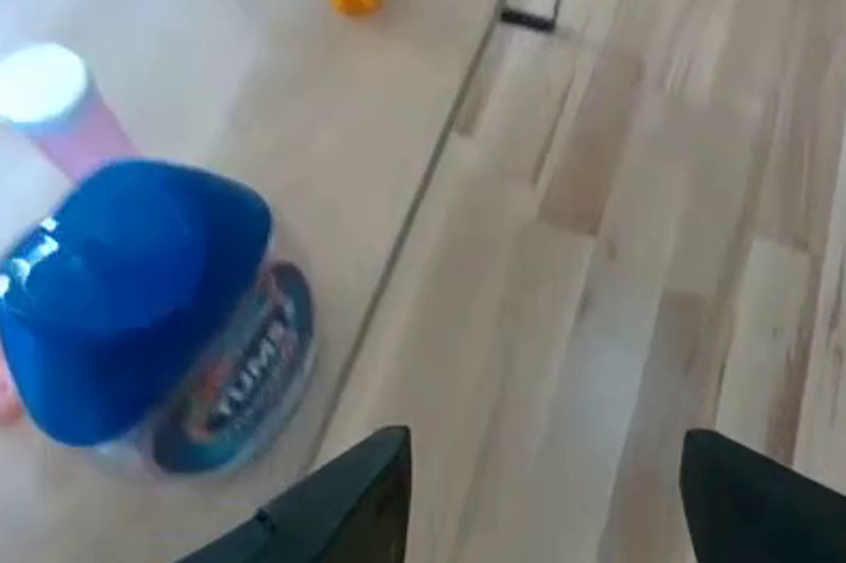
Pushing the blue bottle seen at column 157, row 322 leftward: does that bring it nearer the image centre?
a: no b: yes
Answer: a
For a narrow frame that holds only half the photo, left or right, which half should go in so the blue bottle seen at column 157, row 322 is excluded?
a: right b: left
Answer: a
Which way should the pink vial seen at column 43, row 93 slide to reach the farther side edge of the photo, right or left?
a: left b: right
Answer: b
